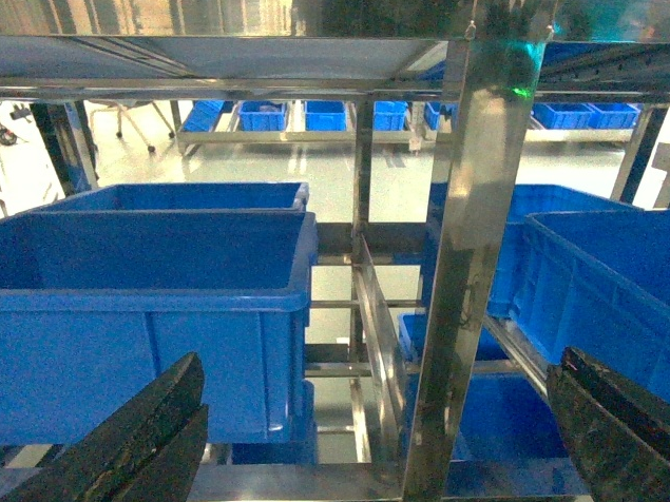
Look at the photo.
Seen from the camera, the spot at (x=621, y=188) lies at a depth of 1017 millimetres.
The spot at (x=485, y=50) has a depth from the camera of 198 millimetres.
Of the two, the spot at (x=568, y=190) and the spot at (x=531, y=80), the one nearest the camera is the spot at (x=531, y=80).
